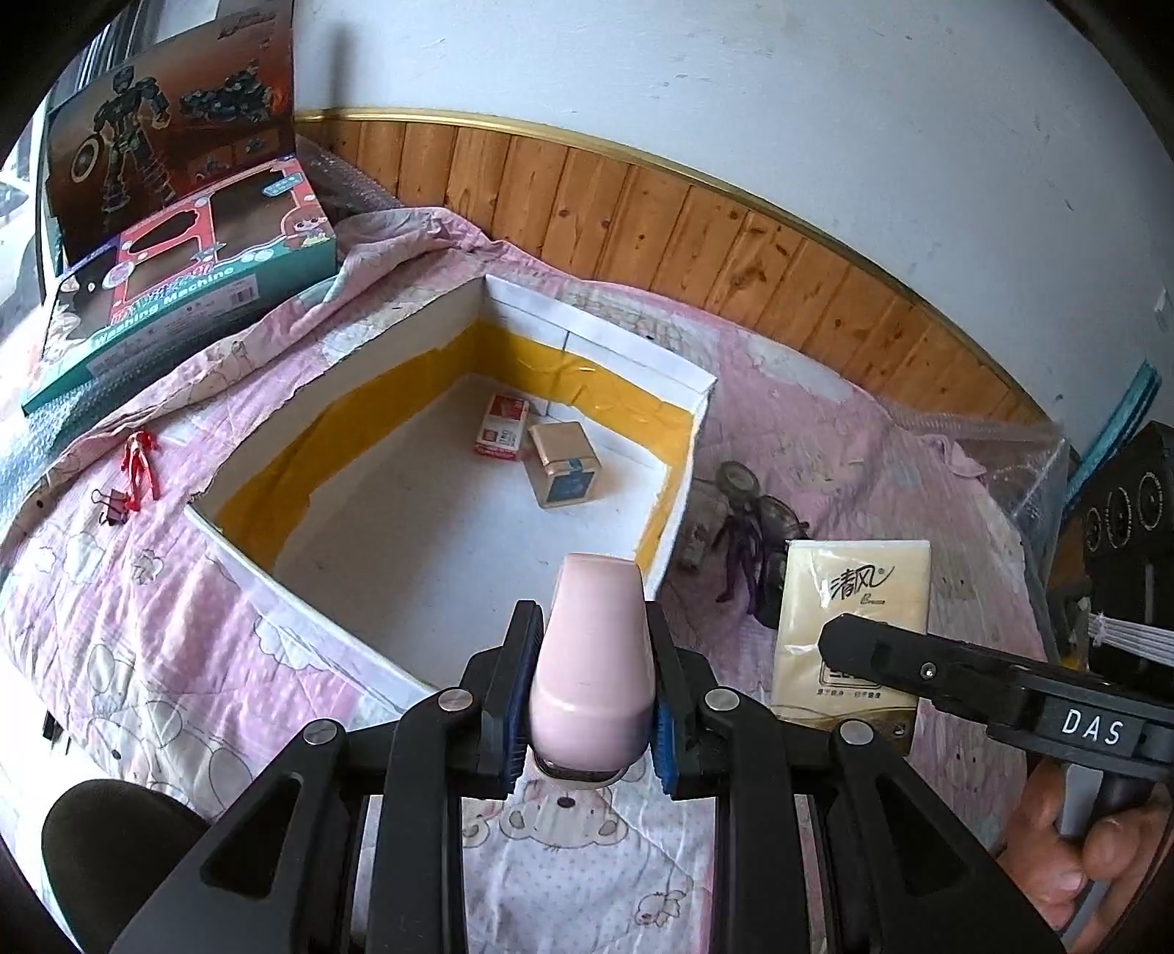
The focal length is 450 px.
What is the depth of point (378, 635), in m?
0.269
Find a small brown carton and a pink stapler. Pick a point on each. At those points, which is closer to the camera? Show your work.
Small brown carton: pixel (560, 459), depth ≈ 34.7 cm
Pink stapler: pixel (593, 693), depth ≈ 7.5 cm
Depths: 7.5 < 34.7
Answer: pink stapler
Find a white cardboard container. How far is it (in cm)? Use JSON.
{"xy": [405, 564], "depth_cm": 30.8}
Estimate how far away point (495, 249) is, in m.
0.640
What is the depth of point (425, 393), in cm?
37.3
